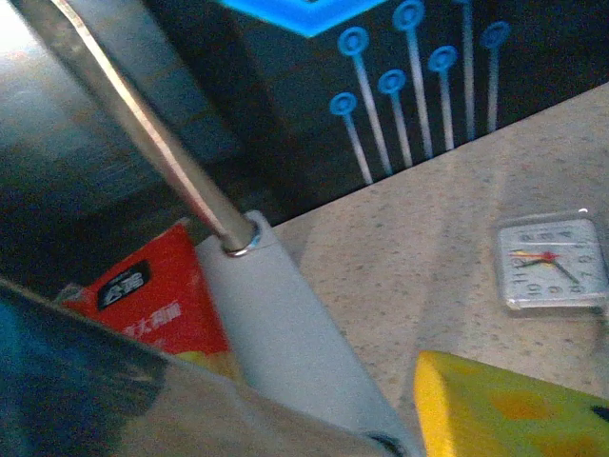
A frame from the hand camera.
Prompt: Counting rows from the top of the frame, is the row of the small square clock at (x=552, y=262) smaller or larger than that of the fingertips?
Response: smaller

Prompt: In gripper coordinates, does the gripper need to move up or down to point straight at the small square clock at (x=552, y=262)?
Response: down

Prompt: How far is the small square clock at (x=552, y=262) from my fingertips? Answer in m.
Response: approx. 0.188 m

